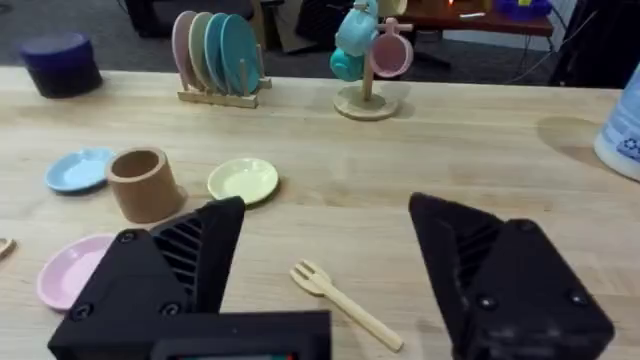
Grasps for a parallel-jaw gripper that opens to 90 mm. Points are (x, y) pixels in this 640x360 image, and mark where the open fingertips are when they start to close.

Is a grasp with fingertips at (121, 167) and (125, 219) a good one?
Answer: Yes

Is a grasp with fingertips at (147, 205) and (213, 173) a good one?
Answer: No

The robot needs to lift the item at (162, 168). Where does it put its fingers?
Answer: [[103, 199], [182, 172]]

